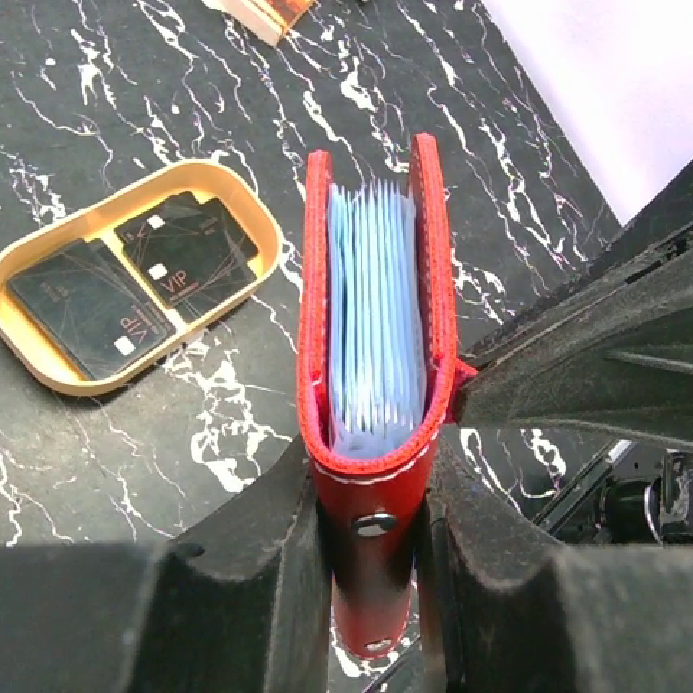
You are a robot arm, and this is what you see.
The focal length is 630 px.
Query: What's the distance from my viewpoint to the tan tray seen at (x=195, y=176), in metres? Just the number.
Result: 0.459
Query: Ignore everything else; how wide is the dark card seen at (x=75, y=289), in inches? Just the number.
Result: 3.4
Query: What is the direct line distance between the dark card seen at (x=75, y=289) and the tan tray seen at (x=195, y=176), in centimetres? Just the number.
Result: 12.2
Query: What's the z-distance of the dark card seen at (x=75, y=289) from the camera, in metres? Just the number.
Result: 0.400
